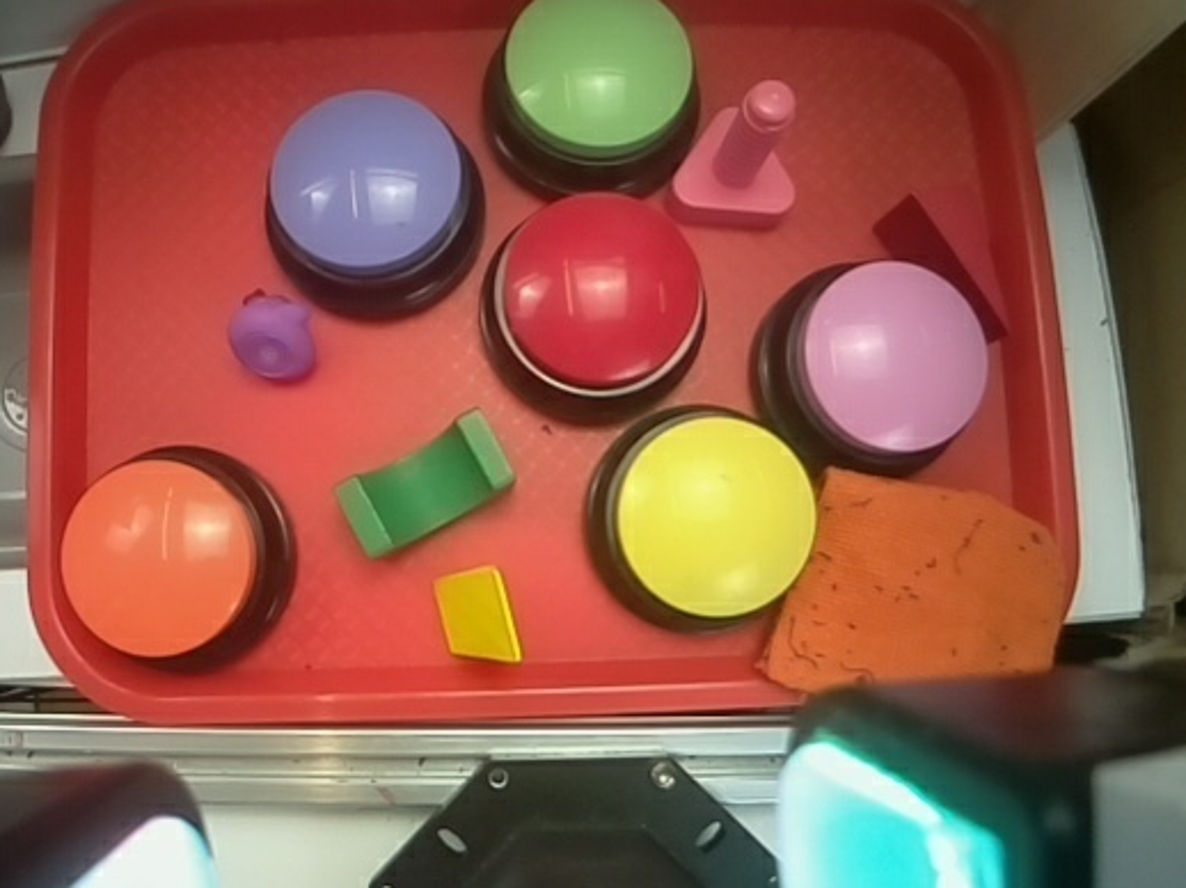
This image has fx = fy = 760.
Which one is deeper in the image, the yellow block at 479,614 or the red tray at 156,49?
That's the red tray.
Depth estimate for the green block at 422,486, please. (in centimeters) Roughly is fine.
About 29 cm from the camera.
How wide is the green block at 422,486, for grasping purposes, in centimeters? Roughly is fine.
That'd be about 3 cm.
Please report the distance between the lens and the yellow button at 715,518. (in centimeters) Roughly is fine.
That's 26 cm.
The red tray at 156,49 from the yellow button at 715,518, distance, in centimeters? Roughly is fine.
Just about 30 cm.
